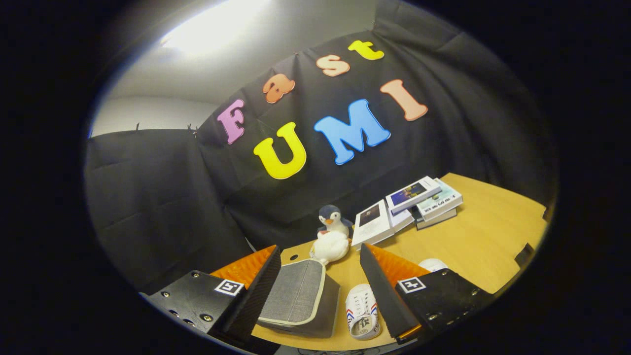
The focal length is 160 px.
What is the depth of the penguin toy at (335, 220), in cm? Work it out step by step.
True span ≈ 13.3 cm
Edge pixels: (319, 220), (350, 221)
Span in pixels = √((350 - 319)² + (221 - 220)²) = 31 px
Distance = focal length × true span / span in pixels = 160 × 13.3 / 31 = 68.6 cm
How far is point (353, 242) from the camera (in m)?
0.55
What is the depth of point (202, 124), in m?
1.05
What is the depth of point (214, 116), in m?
1.03
